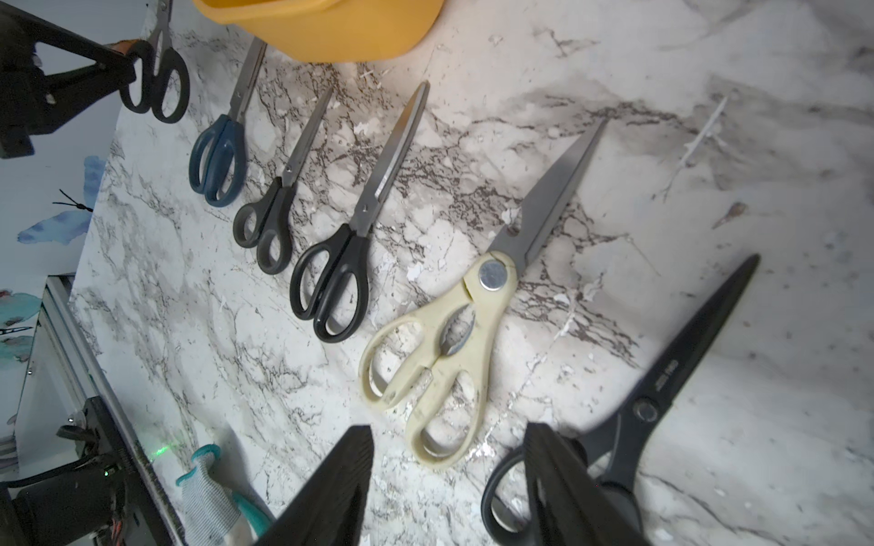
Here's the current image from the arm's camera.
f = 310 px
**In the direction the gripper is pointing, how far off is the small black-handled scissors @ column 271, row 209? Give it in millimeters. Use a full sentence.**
The forward distance from the fingertips along the approach axis to the small black-handled scissors @ column 271, row 209 is 161 mm.

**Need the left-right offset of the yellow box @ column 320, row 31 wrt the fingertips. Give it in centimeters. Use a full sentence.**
Measured sideways from the fingers, the position of the yellow box @ column 320, row 31 is 6.2 cm to the left.

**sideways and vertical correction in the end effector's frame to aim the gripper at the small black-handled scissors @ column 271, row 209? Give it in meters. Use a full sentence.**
The gripper should go 0.126 m to the left and 0.024 m up.

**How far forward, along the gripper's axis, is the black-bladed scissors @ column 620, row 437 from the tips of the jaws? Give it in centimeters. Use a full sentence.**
The approach depth from the fingertips to the black-bladed scissors @ column 620, row 437 is about 3.1 cm.

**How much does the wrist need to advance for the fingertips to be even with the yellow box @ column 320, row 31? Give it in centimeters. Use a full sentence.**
Looking down the gripper's axis, the fingertips are behind the yellow box @ column 320, row 31 by 13.1 cm.

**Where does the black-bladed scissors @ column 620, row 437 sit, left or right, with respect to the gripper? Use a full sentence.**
Aligning the TCP with the black-bladed scissors @ column 620, row 437 requires a shift to the right.

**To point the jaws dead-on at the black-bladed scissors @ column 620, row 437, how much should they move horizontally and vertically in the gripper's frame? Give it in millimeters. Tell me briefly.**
You'd move 82 mm to the right and 37 mm down.

